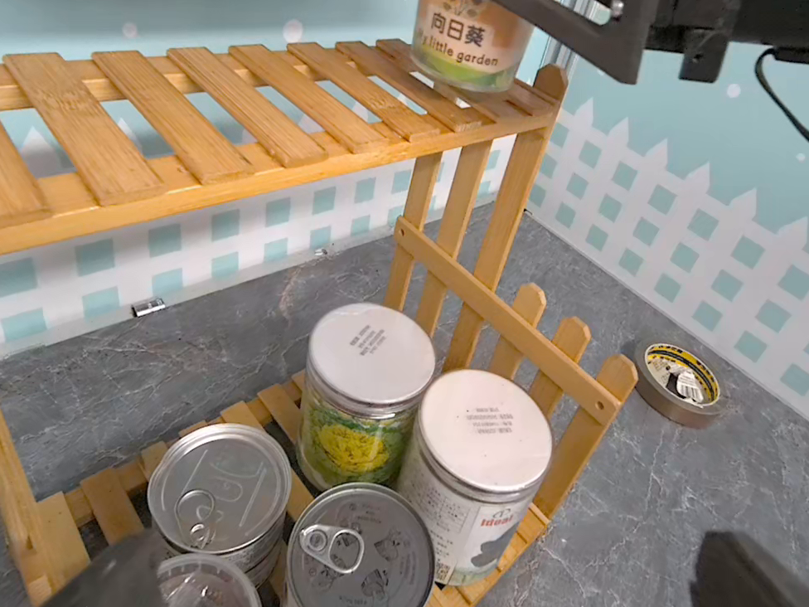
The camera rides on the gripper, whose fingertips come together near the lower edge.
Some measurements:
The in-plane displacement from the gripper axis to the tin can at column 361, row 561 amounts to 3.0cm left and 16.5cm down.
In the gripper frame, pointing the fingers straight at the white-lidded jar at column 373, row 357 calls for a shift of 3.2cm left and 13.0cm down.
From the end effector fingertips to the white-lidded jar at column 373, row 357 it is 26.6cm.
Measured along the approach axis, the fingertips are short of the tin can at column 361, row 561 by 12.0cm.
